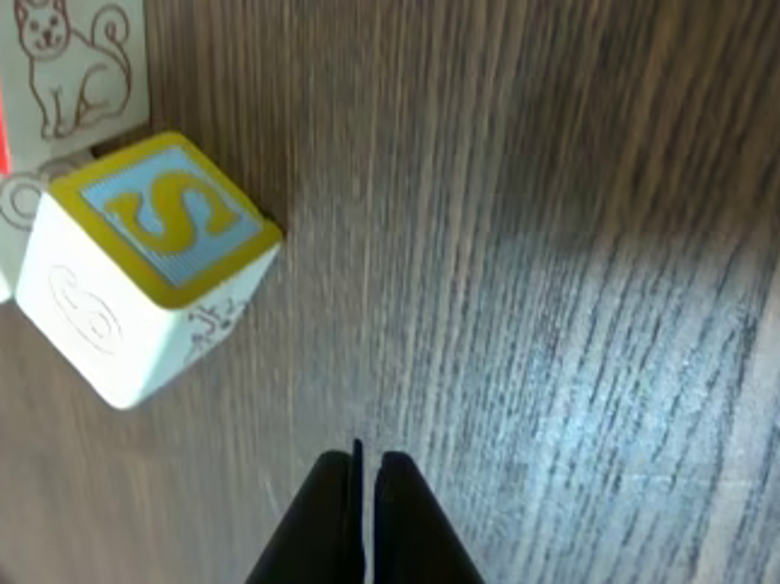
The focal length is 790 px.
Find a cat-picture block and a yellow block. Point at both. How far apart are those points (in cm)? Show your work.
Cat-picture block: at (13, 18), depth ≈ 11.5 cm
Yellow block: at (150, 201), depth ≈ 12.8 cm
Offset in the image plane ≈ 3.2 cm
Depth offset = 12.8 - 11.5 = 1.3 cm
Total distance = √(offset in the image plane² + depth offset²) = √(3.2² + 1.3²) = 3.5 cm
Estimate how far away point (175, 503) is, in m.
0.196
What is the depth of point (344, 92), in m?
0.120
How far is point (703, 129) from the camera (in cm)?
9.3
